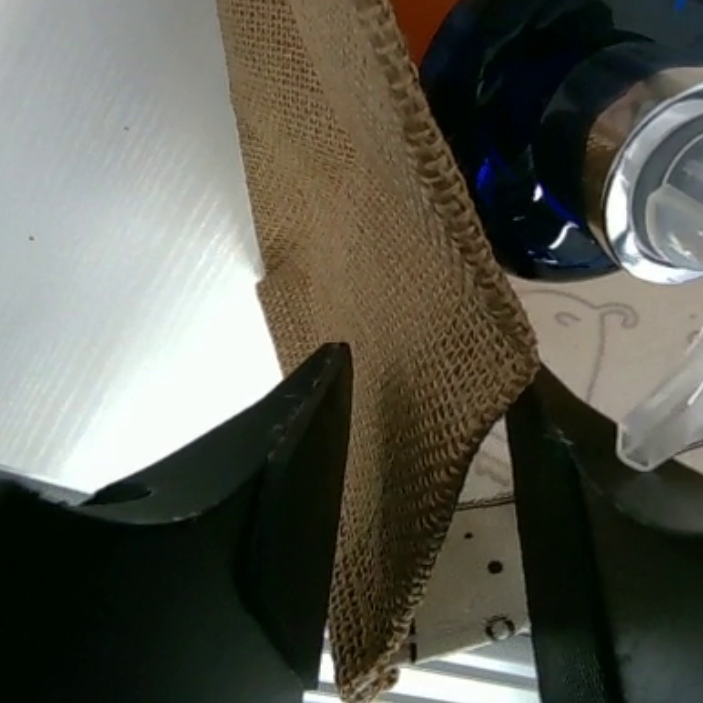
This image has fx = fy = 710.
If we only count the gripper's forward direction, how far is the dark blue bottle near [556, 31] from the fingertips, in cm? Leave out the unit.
0.7
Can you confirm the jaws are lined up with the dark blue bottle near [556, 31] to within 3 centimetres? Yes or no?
no
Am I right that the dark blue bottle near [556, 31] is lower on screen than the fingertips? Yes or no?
no
